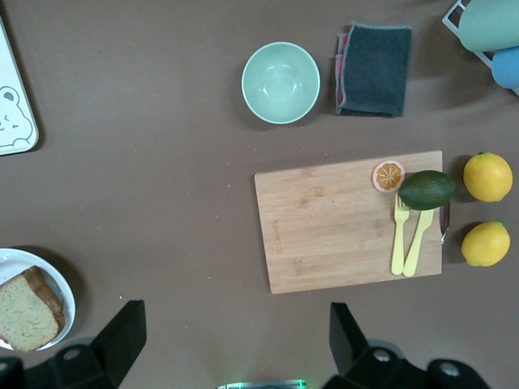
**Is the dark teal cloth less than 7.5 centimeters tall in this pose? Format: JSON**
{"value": true}

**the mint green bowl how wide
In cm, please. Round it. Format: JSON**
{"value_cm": 12}

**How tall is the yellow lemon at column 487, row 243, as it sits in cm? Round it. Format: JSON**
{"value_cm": 5}

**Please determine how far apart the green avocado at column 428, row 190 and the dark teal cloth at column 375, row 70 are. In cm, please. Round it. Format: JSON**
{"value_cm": 21}

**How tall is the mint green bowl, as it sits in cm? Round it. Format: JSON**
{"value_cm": 5}

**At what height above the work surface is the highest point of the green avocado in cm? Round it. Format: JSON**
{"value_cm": 7}

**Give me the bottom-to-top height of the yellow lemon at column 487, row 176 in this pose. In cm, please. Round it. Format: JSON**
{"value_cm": 5}

